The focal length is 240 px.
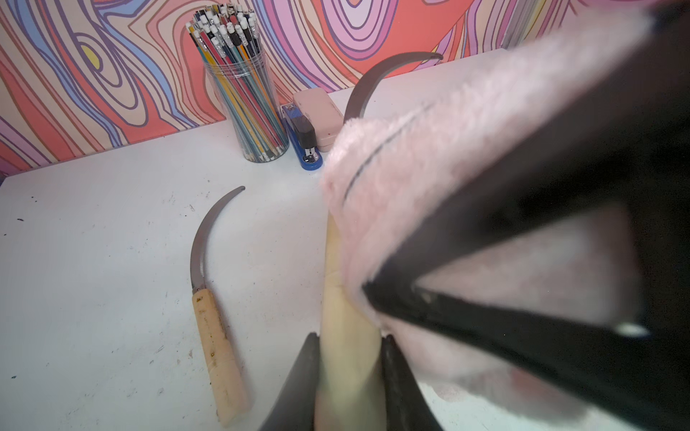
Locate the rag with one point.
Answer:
(429, 167)

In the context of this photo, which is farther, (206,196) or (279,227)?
(206,196)

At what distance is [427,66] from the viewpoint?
23.91 inches

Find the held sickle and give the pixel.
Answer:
(345, 310)

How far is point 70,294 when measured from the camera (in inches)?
11.48

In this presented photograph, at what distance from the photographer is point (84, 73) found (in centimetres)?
40.0

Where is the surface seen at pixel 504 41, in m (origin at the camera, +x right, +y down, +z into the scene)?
(0.440, -0.444, 0.672)

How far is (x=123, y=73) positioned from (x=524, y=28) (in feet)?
3.00

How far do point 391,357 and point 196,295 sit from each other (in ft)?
0.88

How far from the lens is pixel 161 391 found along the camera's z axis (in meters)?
0.23

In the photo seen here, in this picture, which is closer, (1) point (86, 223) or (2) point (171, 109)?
(1) point (86, 223)

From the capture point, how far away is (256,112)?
1.170 feet

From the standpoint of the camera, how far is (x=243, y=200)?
37.1 centimetres

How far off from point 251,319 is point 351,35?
0.54m

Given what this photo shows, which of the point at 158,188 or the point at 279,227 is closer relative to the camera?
the point at 279,227

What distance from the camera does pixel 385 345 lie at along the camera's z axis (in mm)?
78

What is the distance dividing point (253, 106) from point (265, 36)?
0.683 feet

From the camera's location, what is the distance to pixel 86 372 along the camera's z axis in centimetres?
24.3

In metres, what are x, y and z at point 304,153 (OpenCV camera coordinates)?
(-0.070, -0.092, 0.404)
